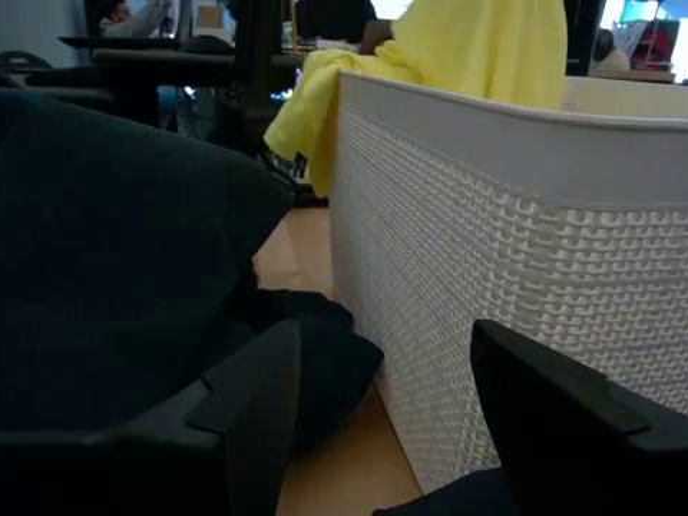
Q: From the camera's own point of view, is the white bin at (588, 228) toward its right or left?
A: right
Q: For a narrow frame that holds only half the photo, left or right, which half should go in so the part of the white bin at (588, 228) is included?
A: right
